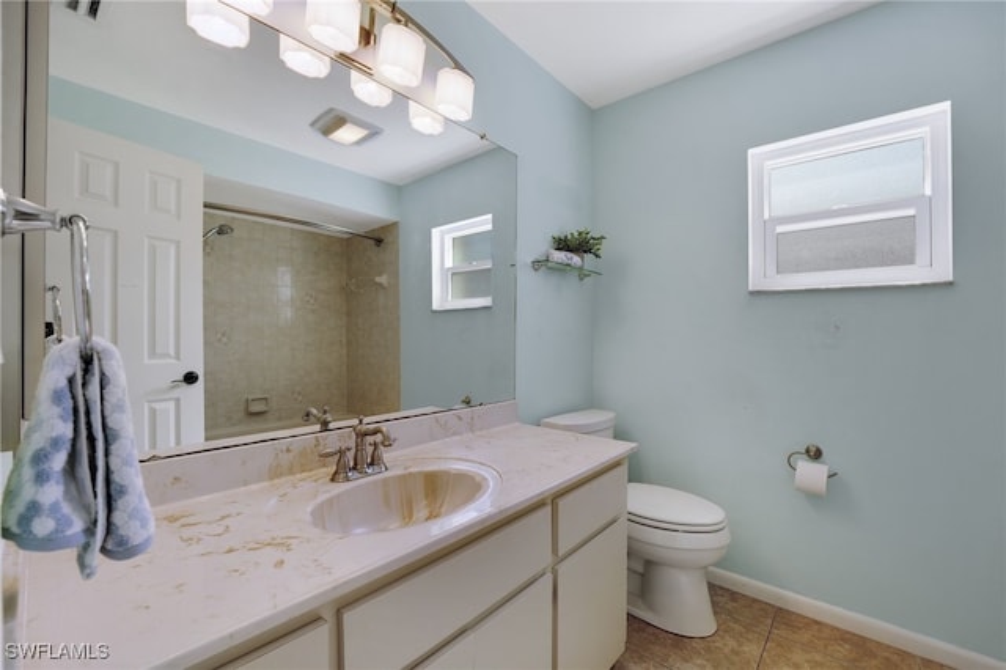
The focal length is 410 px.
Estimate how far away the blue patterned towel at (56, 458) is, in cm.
38.0
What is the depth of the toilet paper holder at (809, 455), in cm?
165.8
